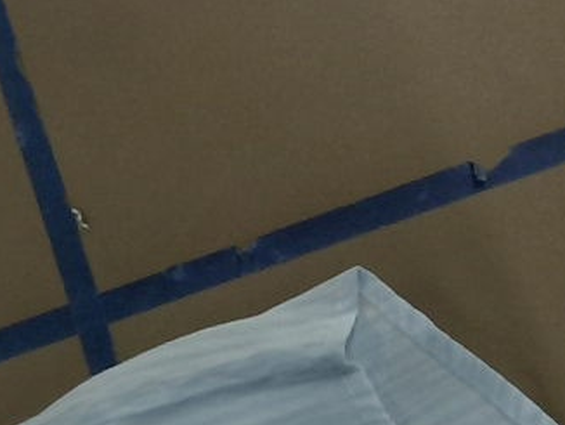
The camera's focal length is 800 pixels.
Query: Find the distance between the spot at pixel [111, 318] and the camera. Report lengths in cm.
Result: 24.3 centimeters
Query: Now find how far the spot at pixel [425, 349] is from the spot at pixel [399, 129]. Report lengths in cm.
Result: 6.5 centimeters
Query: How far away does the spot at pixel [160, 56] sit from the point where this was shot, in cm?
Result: 25.2 centimeters
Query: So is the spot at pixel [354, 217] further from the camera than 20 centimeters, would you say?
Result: yep
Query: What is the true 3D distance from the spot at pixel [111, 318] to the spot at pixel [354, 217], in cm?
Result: 8.0 centimeters
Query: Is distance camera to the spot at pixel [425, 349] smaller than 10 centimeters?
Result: nope
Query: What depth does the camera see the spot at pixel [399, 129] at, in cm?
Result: 24.1 centimeters
